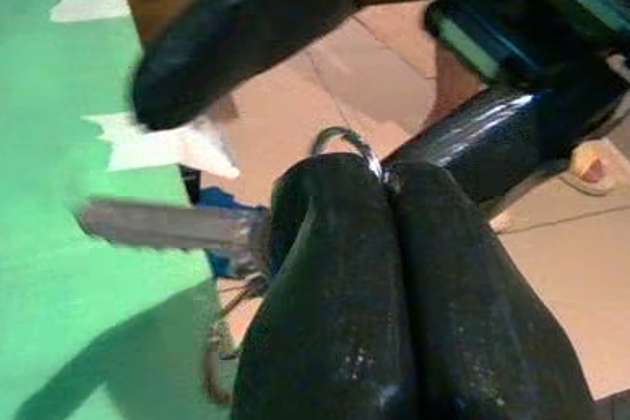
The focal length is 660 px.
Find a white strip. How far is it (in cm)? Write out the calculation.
Pixel: (90, 5)
Edge pixels: (50, 12), (127, 3)
Size in pixels = √((127 − 50)² + (12 − 3)²) = 78 px
Real size ≈ 5.4 cm
Depth = focal length × real size / size in pixels = 660 × 5.4 / 78 = 45.7 cm
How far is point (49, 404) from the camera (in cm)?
23.1
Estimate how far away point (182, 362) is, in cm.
25.1
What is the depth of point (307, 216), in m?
0.08
